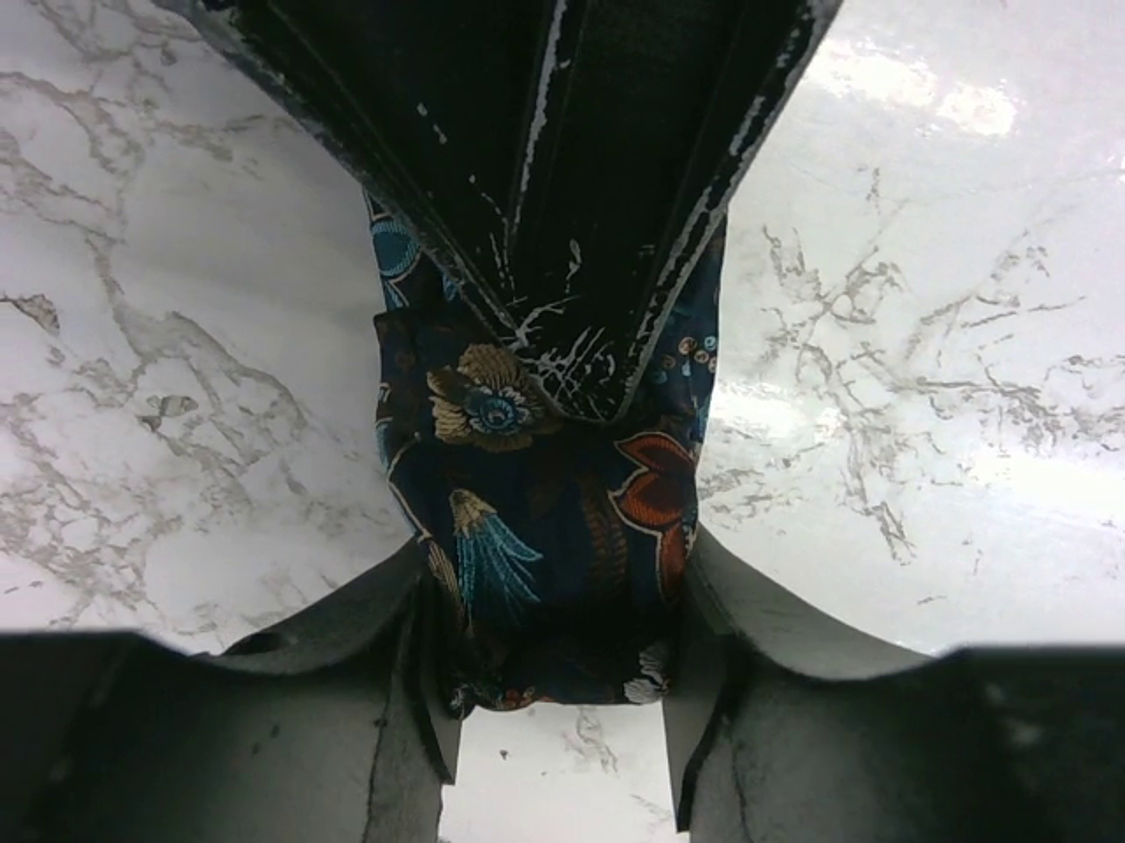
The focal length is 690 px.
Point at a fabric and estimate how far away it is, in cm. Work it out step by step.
Location: (552, 522)
Opposite edges: (382, 455), (692, 474)
Span in the image = sqrt((692 - 382)^2 + (474 - 455)^2) = 311 px
Actual span: about 5.1 cm
Depth = focal length * actual span / span in the image = 690 * 5.1 / 311 = 11.3 cm
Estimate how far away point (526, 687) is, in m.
0.11
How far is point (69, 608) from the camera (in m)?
0.16
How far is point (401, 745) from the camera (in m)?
0.08
